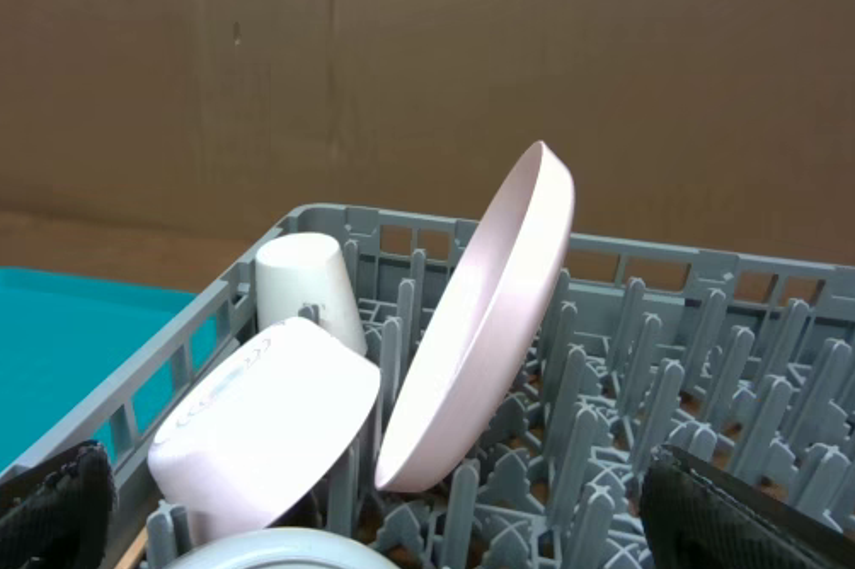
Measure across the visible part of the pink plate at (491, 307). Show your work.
Real span ~ 14.8 cm
Opposite edges: (407, 491), (559, 159)
Span in pixels = sqrt((559 - 407)**2 + (491 - 159)**2) = 365 px
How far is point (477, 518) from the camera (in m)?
0.289
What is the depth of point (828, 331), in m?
0.411
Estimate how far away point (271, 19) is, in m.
0.540
